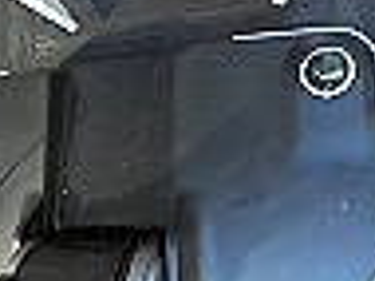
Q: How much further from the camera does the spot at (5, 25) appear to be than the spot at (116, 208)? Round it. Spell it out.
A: Fourteen inches.
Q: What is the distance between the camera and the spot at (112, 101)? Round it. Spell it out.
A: Twenty inches.
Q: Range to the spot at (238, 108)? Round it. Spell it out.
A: Seventeen inches.
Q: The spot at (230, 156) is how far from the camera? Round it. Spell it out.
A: Sixteen inches.
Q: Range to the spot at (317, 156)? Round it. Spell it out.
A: Sixteen inches.
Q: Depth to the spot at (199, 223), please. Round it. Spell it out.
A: Sixteen inches.
